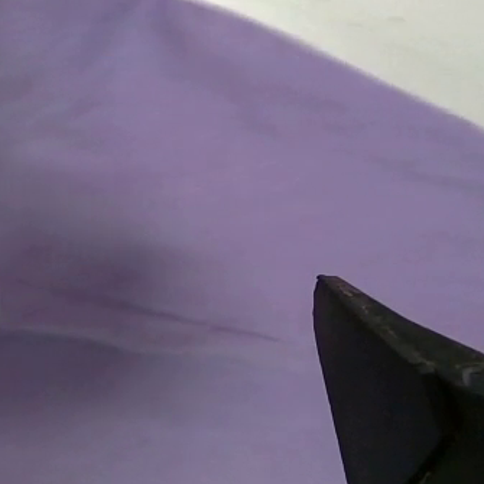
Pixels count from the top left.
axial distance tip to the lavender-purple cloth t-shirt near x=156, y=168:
8.7 centimetres.
